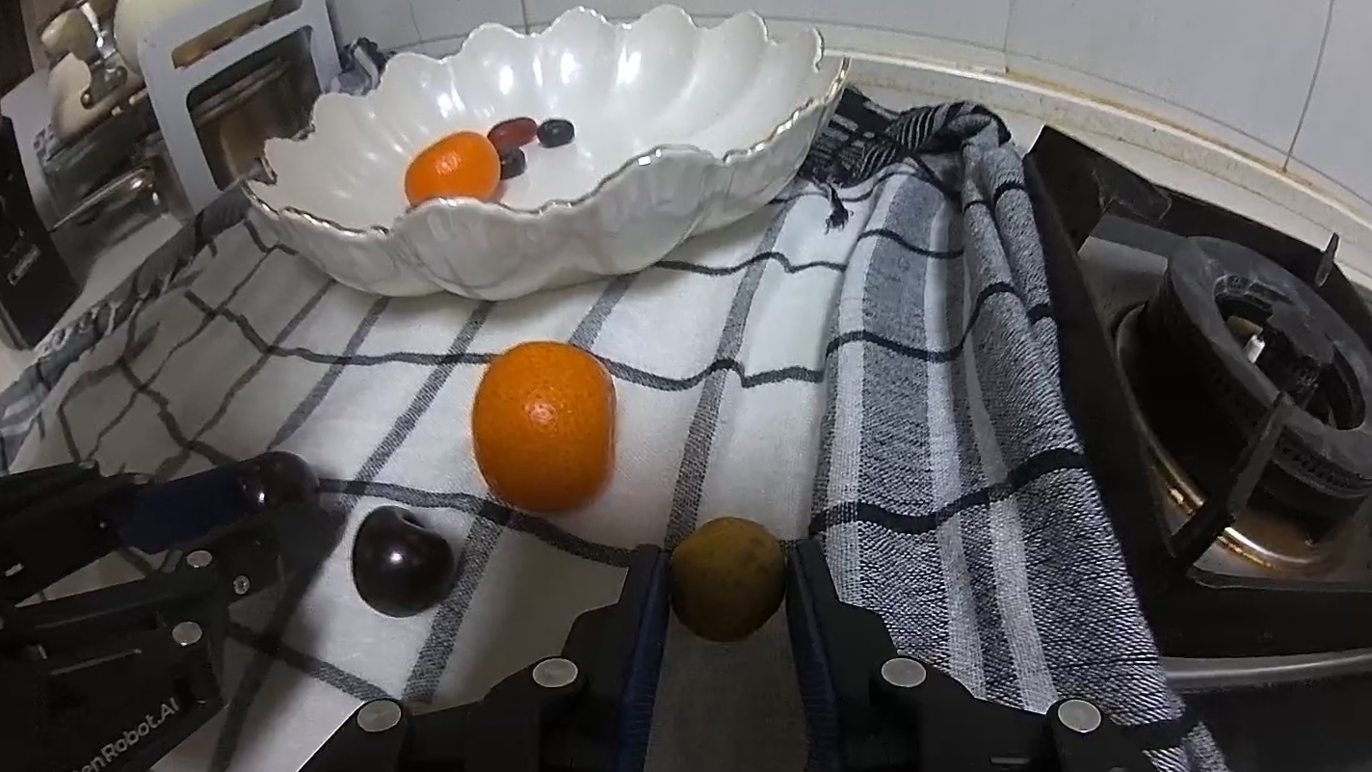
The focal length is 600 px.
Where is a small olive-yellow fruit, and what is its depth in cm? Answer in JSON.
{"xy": [725, 578], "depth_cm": 11.6}
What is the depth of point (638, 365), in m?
0.20
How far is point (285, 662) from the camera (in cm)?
12.1
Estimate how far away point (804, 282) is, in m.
0.23
